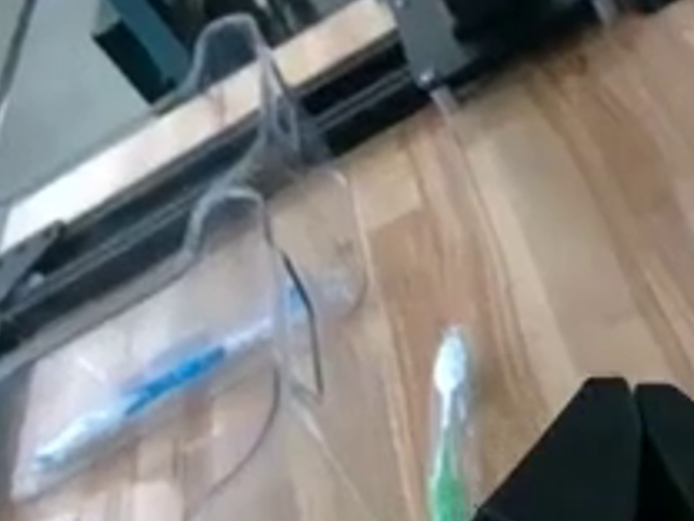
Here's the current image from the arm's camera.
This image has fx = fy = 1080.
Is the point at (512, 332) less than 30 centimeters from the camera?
no
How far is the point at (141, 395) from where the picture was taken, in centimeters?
58.9
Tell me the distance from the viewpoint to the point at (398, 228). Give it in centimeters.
57.8
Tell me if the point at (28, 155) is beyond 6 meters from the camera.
no
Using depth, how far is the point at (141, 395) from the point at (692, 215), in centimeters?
30.0
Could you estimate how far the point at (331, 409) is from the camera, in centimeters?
50.9
